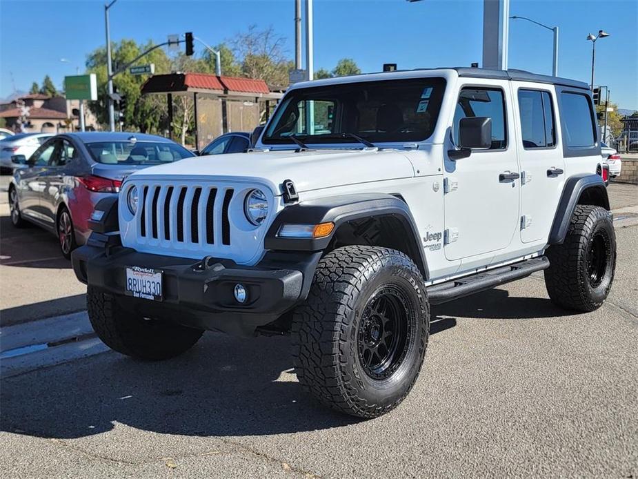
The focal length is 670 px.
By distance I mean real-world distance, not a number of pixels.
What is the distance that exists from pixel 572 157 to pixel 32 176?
7.05 m

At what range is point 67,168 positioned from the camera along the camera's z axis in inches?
318

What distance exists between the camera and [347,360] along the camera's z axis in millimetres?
3398

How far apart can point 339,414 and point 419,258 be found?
1084mm

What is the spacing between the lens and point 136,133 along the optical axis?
29.7ft

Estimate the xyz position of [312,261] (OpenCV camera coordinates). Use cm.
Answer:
(-3, 11, 335)

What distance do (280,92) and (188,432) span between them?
22350 mm

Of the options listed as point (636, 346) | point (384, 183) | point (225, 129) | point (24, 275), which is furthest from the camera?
point (225, 129)

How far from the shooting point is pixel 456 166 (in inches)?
176

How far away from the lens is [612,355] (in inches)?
186

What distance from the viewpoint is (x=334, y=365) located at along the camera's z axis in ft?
11.0

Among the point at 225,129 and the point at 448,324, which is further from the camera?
the point at 225,129

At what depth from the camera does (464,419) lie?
3643mm

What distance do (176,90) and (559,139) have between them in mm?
17814

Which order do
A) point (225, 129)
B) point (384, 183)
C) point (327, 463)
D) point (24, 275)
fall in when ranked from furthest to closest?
1. point (225, 129)
2. point (24, 275)
3. point (384, 183)
4. point (327, 463)

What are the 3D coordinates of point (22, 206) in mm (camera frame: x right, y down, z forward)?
(-4377, -484, 9820)

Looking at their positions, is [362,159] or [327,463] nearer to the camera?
[327,463]

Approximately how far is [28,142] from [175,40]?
13817mm

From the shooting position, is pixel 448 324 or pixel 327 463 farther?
pixel 448 324

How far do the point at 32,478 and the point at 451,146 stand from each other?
3126mm

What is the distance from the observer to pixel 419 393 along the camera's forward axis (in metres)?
4.06

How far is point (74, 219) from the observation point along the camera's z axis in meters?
7.68

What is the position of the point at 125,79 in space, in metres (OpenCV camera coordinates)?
(-18.21, -15.06, 62.75)
